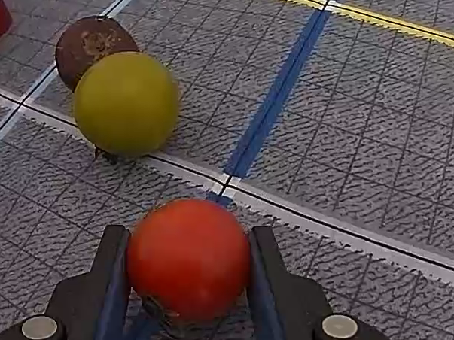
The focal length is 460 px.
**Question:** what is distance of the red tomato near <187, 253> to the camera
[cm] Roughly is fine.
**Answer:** 10cm, roughly.

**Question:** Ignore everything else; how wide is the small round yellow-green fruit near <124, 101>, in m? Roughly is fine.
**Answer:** About 0.04m, judging by the image.

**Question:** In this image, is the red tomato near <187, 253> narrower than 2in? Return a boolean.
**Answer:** True

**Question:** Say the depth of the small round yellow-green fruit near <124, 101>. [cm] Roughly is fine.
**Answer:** Around 15cm.

